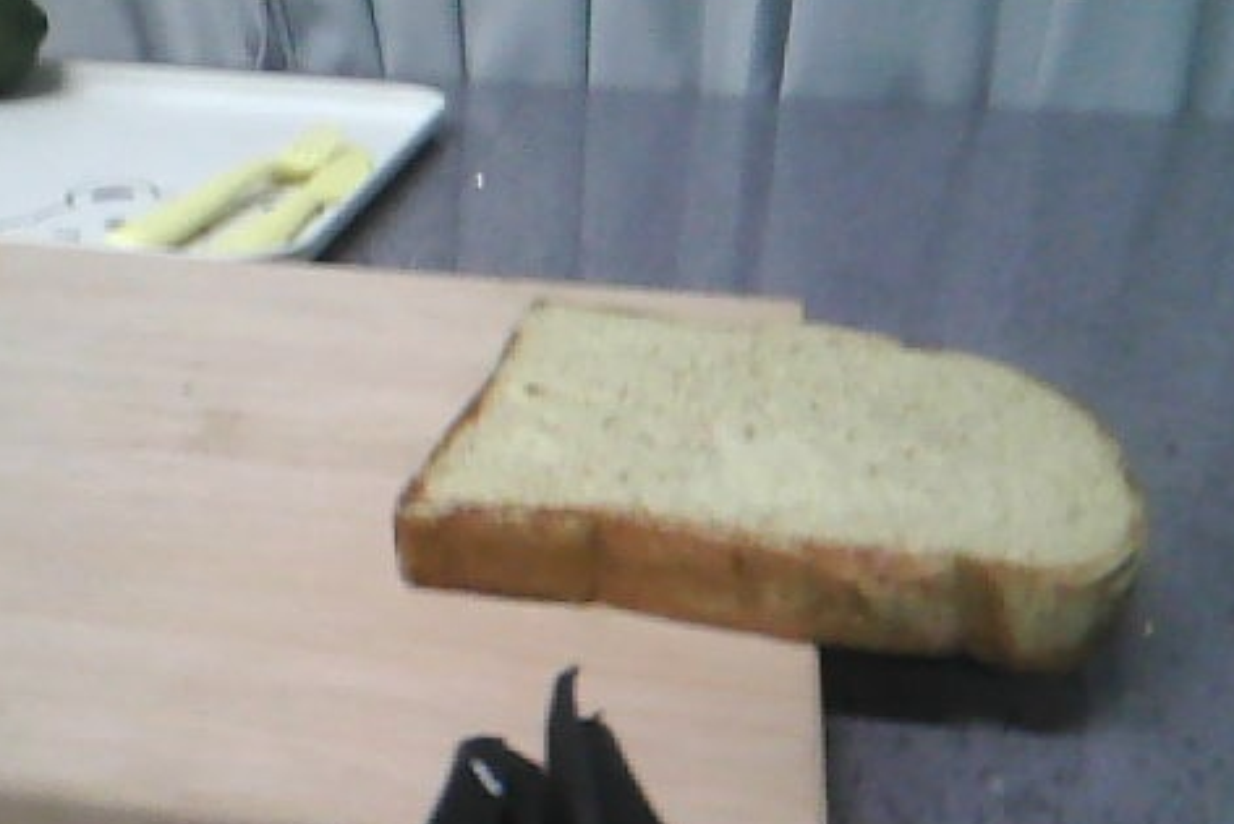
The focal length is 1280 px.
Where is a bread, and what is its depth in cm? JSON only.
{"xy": [817, 482], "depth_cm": 26.1}
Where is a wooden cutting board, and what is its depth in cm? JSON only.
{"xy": [43, 587], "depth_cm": 25.2}
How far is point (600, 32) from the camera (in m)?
0.72
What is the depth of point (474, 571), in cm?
25.1
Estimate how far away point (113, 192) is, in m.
0.53
